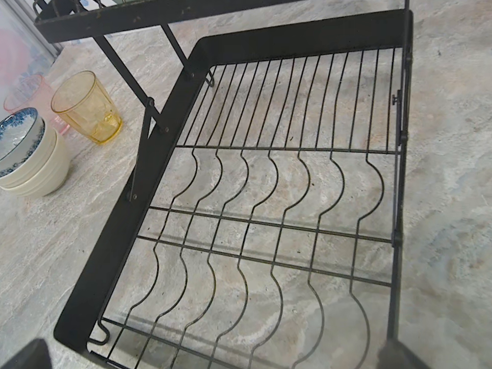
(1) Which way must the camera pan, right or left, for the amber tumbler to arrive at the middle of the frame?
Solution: left
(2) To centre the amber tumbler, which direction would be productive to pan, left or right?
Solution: left
